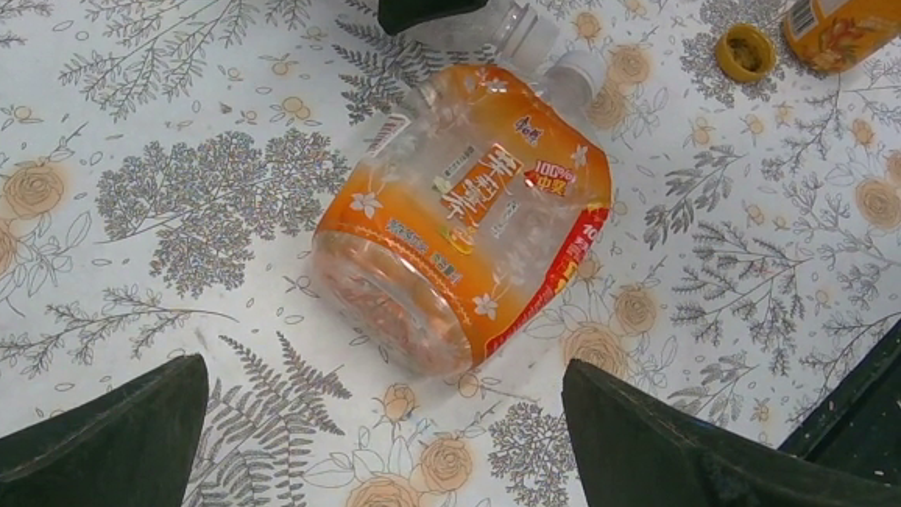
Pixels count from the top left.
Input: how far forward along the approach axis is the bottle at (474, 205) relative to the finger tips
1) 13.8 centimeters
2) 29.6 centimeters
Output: 1
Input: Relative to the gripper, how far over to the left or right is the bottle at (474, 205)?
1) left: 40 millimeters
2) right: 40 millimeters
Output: 2
